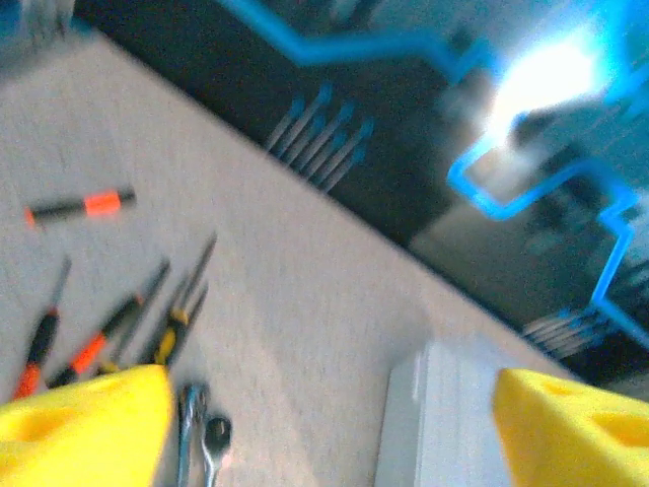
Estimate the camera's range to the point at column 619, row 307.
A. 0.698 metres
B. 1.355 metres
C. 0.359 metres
A.
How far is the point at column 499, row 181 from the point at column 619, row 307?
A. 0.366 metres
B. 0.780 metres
A.
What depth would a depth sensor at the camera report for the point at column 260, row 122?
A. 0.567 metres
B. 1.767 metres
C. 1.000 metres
A.
